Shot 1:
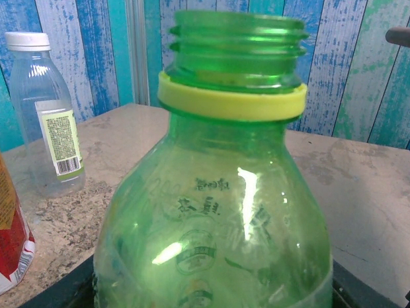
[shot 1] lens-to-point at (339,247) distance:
0.285 meters.
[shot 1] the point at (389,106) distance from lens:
0.569 meters.
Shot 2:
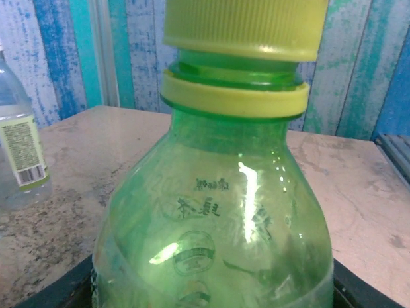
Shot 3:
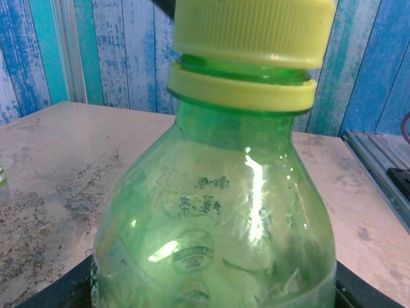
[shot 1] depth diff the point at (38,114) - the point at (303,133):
-0.309 meters.
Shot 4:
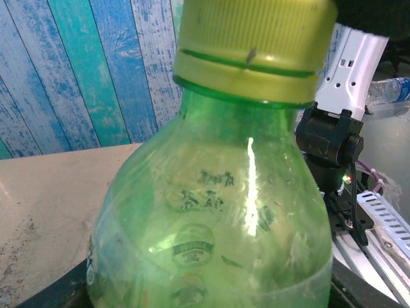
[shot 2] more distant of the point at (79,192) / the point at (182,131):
The point at (79,192).
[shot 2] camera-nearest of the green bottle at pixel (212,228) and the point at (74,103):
The green bottle at pixel (212,228).
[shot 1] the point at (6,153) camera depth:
0.459 meters.
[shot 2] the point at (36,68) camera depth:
0.552 meters.
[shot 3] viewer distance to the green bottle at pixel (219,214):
0.059 meters.
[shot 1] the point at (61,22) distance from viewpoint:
0.538 meters.
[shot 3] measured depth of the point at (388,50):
0.552 meters.
